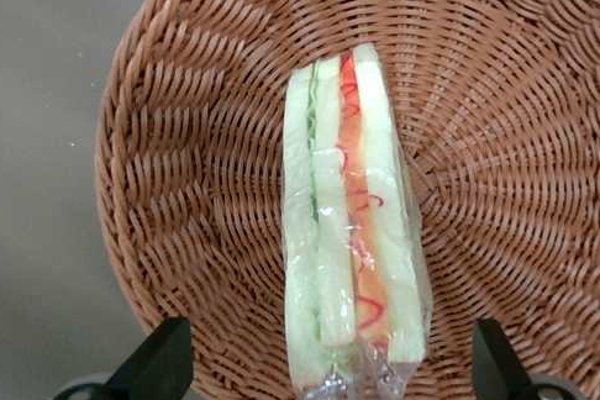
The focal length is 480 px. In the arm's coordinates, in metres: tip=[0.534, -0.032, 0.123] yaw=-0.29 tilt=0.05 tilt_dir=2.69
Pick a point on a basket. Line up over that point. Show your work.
Basket: pixel (552, 117)
Where the gripper would land: (335, 326)
Error right in the picture ≈ 0.106 m
Error up in the picture ≈ 0.065 m
Picture right, in the arm's axes = (cos(yaw), sin(yaw)) = (cos(-0.29), sin(-0.29)) = (0.958, -0.286)
Picture up, in the arm's axes = (-sin(yaw), cos(yaw)) = (0.286, 0.958)
Move = error right · picture right + error up · picture up = 0.106 · (0.958, -0.286) + 0.065 · (0.286, 0.958) = (0.120, 0.032) m
Target = tip + move = (0.534, -0.032) + (0.120, 0.032) = (0.654, 0.000) m
Length of the move = √(0.120² + 0.032²) = 0.124 m
Lined up to begin with (within 0.02 m)? 0.124 ≥ 0.02, so no
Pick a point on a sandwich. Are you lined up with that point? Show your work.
Sandwich: pixel (350, 229)
Where the gripper would land: (335, 326)
Error right in the picture ≈ 0.003 m
Error up in the picture ≈ 0.027 m
Picture right, in the arm's axes = (cos(yaw), sin(yaw)) = (cos(-0.29), sin(-0.29)) = (0.958, -0.286)
Picture up, in the arm's axes = (-sin(yaw), cos(yaw)) = (0.286, 0.958)
Move = error right · picture right + error up · picture up = 0.003 · (0.958, -0.286) + 0.027 · (0.286, 0.958) = (0.011, 0.025) m
Target = tip + move = (0.534, -0.032) + (0.011, 0.025) = (0.545, -0.007) m
Length of the move = √(0.011² + 0.025²) = 0.027 m
Lined up (within 0.02 m)? 0.027 ≥ 0.02, so no
